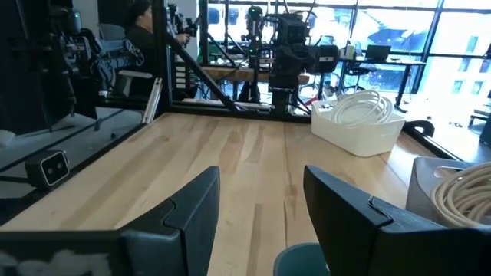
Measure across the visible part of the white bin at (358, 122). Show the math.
Physical size ≈ 20.0 cm
Edge pixels: (312, 120), (397, 139)
Apparent size = √((397 - 312)² + (139 - 120)²) = 87 px
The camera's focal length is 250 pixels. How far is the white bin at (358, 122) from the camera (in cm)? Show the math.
Distance from the camera = focal length · physical size / apparent size = 250 · 20.0 / 87 = 57.5 cm
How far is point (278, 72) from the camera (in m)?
0.59
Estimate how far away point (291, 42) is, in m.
0.58
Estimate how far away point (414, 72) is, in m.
3.70
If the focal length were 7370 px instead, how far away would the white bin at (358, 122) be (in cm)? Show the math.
Distance from the camera = focal length · physical size / apparent size = 7370 · 20.0 / 87 = 1694.3 cm
